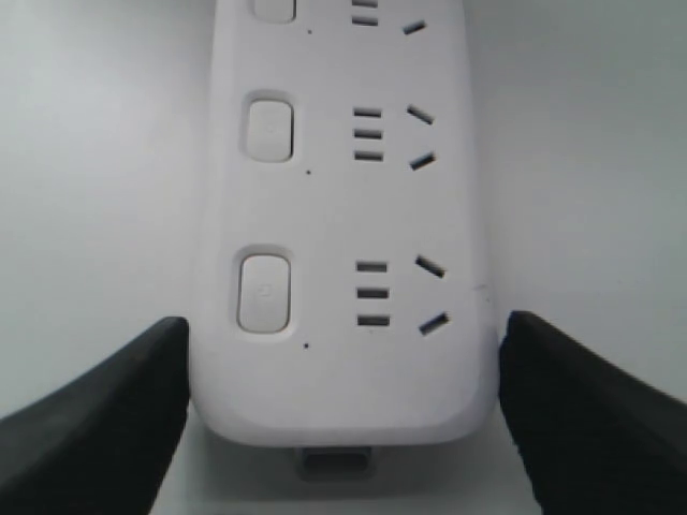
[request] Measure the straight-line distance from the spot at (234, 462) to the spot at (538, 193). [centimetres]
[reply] 12.0 centimetres
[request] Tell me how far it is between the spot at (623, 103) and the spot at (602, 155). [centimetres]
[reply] 2.4 centimetres
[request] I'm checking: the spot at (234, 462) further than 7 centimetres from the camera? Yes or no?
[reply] Yes
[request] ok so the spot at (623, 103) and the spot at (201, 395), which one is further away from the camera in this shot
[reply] The spot at (623, 103)
